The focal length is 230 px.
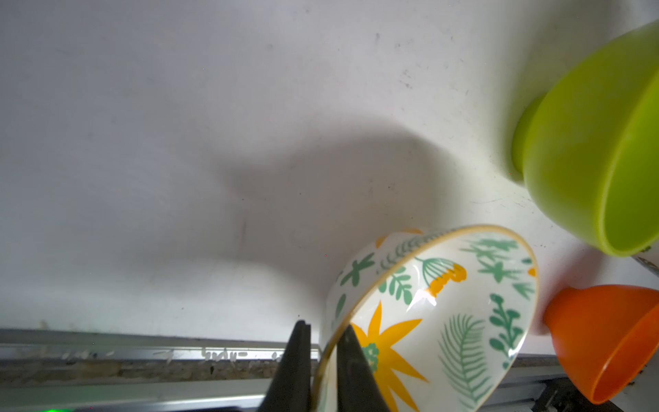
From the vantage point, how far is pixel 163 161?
0.090 meters

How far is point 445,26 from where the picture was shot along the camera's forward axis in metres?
0.109

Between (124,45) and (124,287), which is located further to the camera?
(124,287)

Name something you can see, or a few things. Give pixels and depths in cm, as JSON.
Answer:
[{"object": "floral bowl", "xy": [445, 313], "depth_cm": 14.5}]

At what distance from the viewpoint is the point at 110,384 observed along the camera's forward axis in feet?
0.383

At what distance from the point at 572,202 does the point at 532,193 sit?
0.023 m

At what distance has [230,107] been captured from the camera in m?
0.092

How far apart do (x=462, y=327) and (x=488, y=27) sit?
6.13 inches

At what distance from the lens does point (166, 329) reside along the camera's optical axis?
0.114 m

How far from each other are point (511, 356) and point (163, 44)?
0.212 m

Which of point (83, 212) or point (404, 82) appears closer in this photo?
point (83, 212)

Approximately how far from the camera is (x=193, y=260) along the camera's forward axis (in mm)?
107

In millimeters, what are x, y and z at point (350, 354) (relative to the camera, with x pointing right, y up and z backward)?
(8, -46, -75)

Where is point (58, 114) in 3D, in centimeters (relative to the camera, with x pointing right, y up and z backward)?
(-8.9, 2.7, -7.6)

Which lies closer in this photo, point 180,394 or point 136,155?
point 136,155

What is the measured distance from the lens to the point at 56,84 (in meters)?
0.074

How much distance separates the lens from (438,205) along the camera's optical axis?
5.65 inches

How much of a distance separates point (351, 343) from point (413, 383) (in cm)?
9.0
